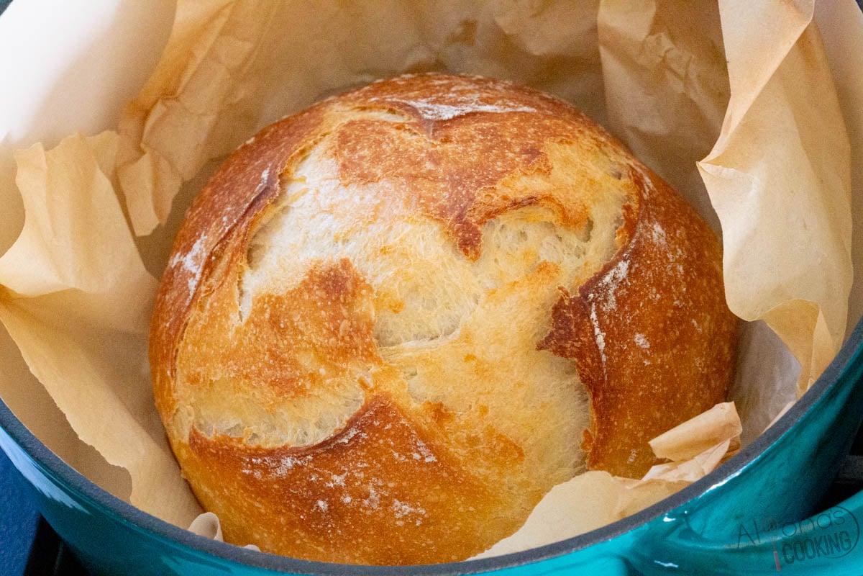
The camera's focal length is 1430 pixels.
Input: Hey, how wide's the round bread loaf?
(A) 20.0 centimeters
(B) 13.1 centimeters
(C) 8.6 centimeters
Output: (A)
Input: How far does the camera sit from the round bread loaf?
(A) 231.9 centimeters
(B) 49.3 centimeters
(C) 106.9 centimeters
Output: (B)
